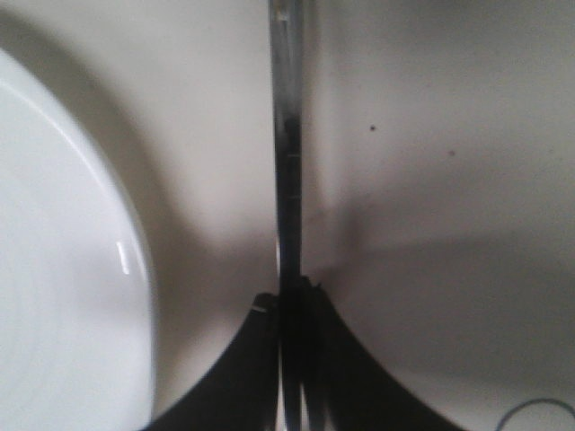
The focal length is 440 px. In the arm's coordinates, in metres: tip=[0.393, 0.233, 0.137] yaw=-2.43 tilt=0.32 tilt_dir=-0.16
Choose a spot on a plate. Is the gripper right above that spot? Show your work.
Plate: pixel (76, 298)
Going straight down, the gripper lands at: (296, 326)
Error right in the image ≈ -0.070 m
Error up in the image ≈ 0.003 m
Image right, in the arm's axes = (cos(yaw), sin(yaw)) = (cos(-2.43), sin(-2.43)) = (-0.757, -0.653)
Image up, in the arm's axes = (-sin(yaw), cos(yaw)) = (0.653, -0.757)
Move = error right × image right + error up × image up = -0.070 × (-0.757, -0.653) + 0.003 × (0.653, -0.757) = (0.055, 0.043) m
Target = tip + move = (0.393, 0.233) + (0.055, 0.043) = (0.448, 0.276) m
Distance to move = √(0.055² + 0.043²) = 0.070 m
Lined up (within 0.02 m)? 0.070 ≥ 0.02, so no
